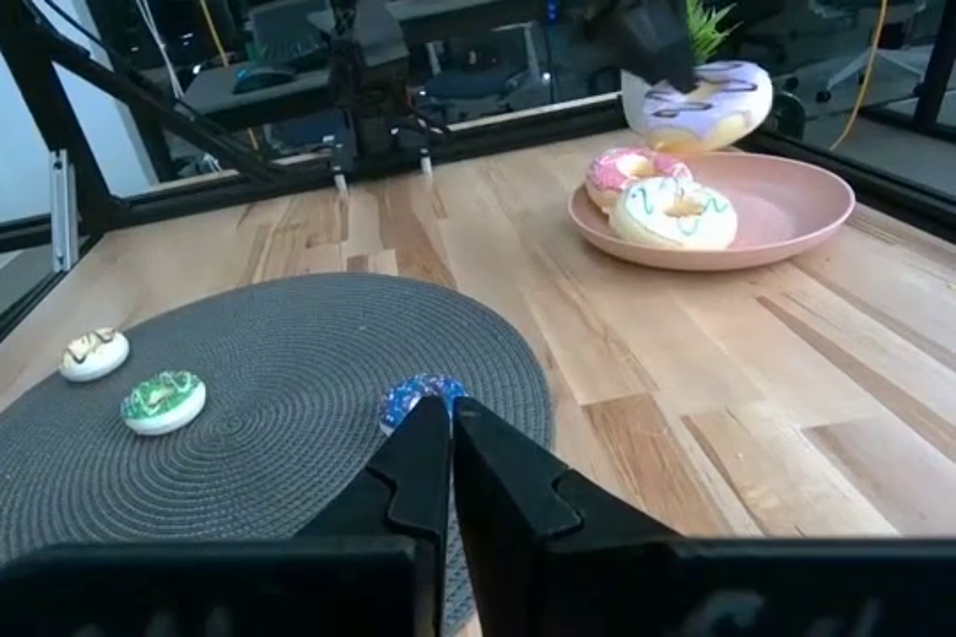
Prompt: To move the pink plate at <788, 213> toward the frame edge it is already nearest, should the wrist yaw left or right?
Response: Left.

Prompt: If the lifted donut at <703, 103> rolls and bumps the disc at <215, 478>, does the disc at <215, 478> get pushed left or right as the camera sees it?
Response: Left.

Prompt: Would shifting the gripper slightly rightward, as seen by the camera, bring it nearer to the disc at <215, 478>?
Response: No.

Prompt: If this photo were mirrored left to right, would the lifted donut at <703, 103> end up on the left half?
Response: Yes.

